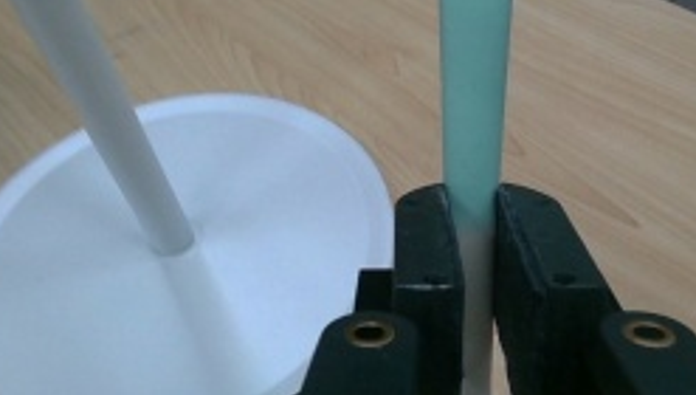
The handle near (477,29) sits 8.2 cm from the camera.
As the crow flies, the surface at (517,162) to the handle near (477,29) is 25.6 cm.
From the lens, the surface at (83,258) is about 30.1 cm away.
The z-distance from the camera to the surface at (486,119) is 9.0 cm.
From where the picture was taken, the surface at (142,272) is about 29.2 cm away.
